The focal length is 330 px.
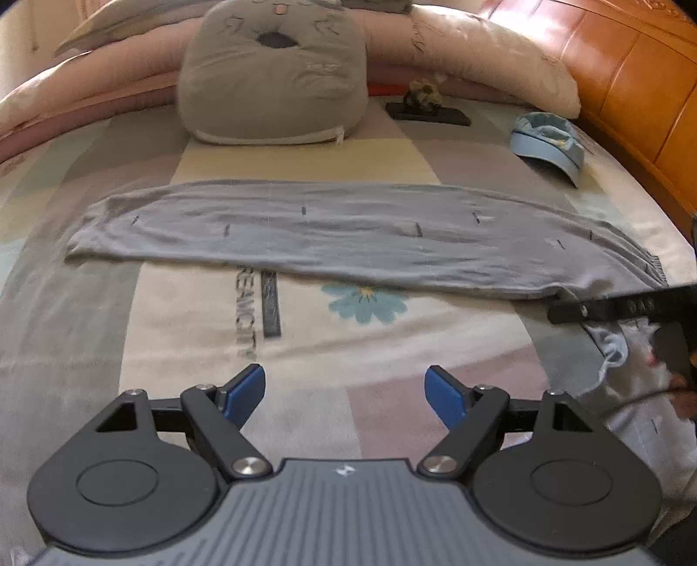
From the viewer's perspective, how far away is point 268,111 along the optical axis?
390mm

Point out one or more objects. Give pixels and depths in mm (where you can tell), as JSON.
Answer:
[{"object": "light blue cap", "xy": [549, 139], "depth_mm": 480}, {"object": "long grey garment", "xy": [327, 235], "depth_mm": 314}, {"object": "grey cat-face cushion", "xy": [275, 74], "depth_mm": 387}, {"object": "patterned bedsheet", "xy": [305, 340], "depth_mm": 244}, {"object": "orange headboard", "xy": [632, 79]}]

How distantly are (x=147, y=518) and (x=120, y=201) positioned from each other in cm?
39.5

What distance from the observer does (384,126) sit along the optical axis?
490mm

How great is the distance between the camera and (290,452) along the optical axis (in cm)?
19.0

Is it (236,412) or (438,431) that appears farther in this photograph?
(438,431)

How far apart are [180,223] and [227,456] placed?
30.4cm

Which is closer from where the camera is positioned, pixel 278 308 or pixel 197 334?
pixel 197 334

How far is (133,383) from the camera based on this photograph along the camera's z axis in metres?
0.200

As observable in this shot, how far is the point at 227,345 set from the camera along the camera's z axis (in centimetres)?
23.2

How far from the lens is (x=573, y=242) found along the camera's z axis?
0.348 metres

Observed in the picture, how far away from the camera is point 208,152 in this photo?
0.400 meters

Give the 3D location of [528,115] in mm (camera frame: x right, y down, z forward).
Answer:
(391, -381, 536)

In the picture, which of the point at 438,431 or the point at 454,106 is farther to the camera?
the point at 454,106

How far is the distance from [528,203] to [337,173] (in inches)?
10.39

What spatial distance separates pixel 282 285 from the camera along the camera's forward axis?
27.4cm

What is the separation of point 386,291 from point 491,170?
30.2 centimetres

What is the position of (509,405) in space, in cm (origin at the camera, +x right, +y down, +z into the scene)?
(5.3, 3.6, 9.1)
